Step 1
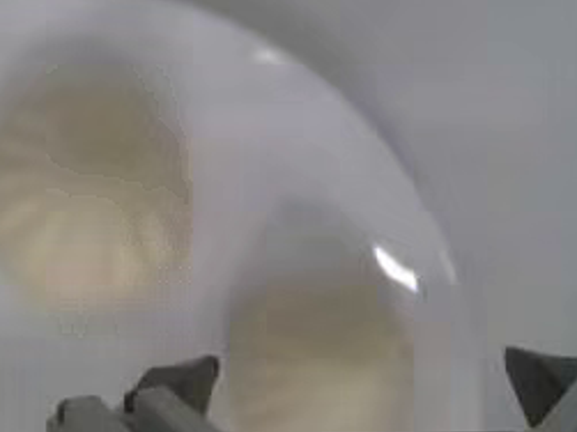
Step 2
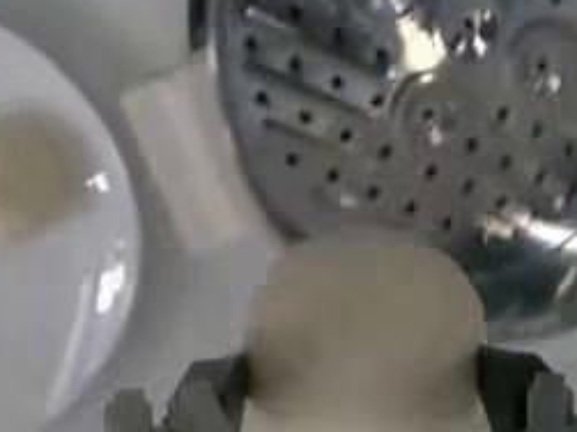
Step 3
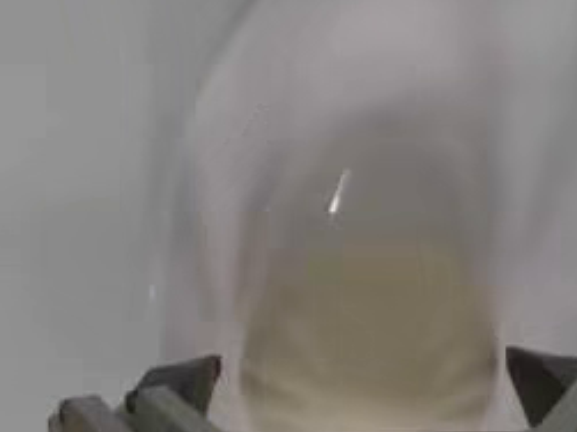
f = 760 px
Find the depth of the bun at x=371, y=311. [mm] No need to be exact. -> 269
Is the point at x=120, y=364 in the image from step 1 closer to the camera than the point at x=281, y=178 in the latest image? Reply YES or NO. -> NO
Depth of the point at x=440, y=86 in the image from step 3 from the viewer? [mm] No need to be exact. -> 243
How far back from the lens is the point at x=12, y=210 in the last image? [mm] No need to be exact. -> 267
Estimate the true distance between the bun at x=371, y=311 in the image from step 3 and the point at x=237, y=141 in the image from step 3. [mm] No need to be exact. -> 79
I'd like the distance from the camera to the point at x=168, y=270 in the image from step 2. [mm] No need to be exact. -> 558
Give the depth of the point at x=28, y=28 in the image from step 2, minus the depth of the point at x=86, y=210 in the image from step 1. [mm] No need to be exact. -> 230
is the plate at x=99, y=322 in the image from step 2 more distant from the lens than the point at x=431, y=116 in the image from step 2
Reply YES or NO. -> YES
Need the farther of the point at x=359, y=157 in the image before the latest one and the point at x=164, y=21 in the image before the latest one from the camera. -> point at x=164, y=21 in the image before the latest one
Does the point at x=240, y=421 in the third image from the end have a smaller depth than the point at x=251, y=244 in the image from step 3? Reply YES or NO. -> NO
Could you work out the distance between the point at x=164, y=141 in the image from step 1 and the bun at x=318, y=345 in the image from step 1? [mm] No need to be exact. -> 112
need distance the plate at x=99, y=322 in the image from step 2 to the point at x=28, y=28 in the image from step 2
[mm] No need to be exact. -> 202
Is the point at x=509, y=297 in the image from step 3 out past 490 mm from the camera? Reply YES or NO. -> NO
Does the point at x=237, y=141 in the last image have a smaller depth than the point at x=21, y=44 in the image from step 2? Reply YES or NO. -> YES
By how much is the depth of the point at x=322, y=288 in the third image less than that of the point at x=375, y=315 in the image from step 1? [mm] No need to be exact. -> 81
